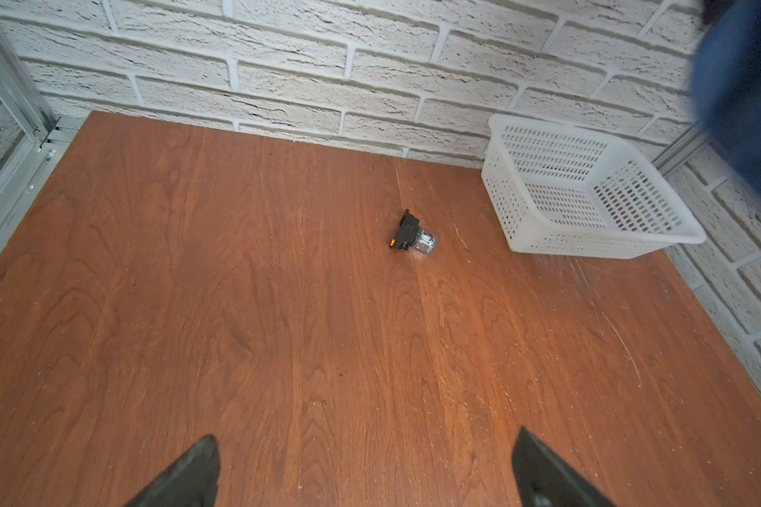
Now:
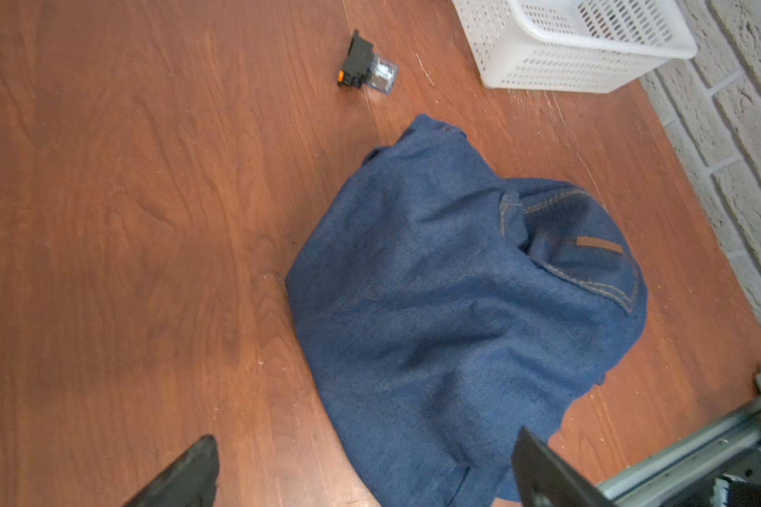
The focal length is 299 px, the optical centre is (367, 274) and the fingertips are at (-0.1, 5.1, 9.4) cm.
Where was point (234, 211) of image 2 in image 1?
[298, 344]
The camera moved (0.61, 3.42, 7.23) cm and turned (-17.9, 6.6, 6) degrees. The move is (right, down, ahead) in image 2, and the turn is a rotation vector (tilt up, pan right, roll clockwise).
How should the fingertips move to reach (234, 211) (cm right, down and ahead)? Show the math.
Match in image 1: (298, 344)
Lens distortion: small, but non-square pixels can throw off triangulation
Depth ≈ 29.4 cm
Right of the camera ≈ -13.1 cm
Down from the camera ≈ -5.8 cm
From the fingertips = (right, down, depth) − fingertips = (-13.1, -5.8, 29.4) − (-0.1, 5.1, 9.4) = (-13.0, -10.9, 20.0) cm
Would closing now pinch that exact spot? no
